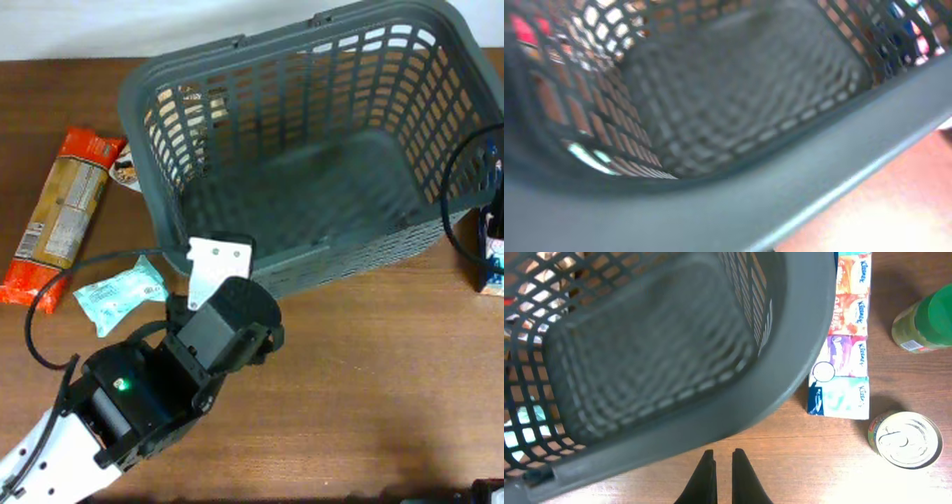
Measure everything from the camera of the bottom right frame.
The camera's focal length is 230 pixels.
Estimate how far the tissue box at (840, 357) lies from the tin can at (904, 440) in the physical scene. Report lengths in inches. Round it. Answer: 5 inches
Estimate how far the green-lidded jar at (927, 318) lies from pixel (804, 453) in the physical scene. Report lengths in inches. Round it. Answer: 9 inches
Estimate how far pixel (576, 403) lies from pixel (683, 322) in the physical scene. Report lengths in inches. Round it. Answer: 10 inches
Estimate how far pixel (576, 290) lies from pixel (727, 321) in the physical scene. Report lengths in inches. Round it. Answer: 11 inches
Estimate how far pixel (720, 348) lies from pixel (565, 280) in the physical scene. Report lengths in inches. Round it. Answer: 11 inches
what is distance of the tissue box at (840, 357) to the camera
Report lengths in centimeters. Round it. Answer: 29 centimeters
